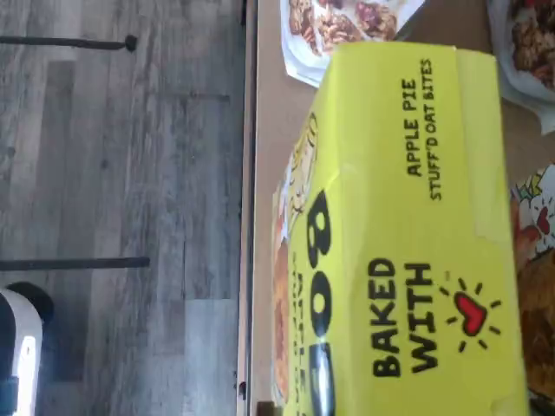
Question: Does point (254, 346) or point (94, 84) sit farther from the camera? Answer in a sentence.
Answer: From the camera's viewpoint, the farther of point (254, 346) and point (94, 84) is point (94, 84).

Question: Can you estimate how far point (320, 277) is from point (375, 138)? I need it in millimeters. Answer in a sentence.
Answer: distance from point (375, 138) to point (320, 277) is roughly 42 millimeters

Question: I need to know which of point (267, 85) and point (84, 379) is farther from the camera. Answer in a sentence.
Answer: Comparing point (84, 379) and point (267, 85), the more distant object is point (84, 379).

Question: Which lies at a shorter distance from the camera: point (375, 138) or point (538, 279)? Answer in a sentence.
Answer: In the comparison between point (375, 138) and point (538, 279), the closer to the camera is point (375, 138).

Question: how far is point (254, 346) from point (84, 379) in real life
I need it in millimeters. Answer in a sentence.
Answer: The distance separating point (84, 379) and point (254, 346) is roughly 762 millimeters.

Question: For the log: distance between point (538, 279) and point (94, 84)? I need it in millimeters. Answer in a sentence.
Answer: The Euclidean distance from point (538, 279) to point (94, 84) measures 1021 millimeters.

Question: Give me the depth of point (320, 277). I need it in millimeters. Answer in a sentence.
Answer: The camera is separated from point (320, 277) by 147 millimeters.

